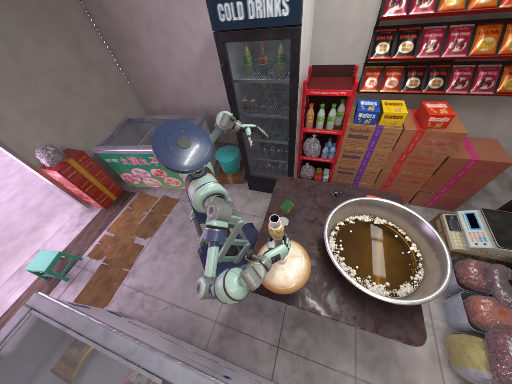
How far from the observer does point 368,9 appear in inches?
63.75

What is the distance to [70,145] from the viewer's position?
241.1 cm

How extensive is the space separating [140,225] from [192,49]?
7.392 feet

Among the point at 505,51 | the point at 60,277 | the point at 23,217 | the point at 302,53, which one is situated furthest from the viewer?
the point at 23,217

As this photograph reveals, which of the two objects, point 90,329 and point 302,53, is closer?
point 90,329

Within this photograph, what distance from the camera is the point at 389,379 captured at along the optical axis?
4.413 ft

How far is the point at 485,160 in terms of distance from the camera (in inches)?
61.72

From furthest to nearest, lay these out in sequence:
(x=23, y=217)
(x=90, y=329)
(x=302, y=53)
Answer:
1. (x=23, y=217)
2. (x=302, y=53)
3. (x=90, y=329)

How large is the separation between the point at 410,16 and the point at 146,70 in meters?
3.023

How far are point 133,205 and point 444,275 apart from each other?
122.98 inches

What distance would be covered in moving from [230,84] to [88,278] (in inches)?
97.06

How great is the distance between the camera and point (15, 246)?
8.033ft

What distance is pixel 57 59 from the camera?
216.6 centimetres

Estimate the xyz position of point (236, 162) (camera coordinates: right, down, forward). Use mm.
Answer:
(-254, -385, 2498)

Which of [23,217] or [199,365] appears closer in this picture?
[199,365]

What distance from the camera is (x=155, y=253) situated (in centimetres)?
216.1

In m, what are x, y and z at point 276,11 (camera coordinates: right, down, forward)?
(0.117, -1.031, 1.093)

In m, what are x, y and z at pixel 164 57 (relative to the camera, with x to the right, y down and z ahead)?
(-1.188, -1.746, 2.484)

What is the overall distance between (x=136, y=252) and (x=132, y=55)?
102.28 inches

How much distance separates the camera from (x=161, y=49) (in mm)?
2416

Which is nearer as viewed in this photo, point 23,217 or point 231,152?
point 231,152

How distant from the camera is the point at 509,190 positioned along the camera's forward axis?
213.9 cm

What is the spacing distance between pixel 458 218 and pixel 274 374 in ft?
6.277
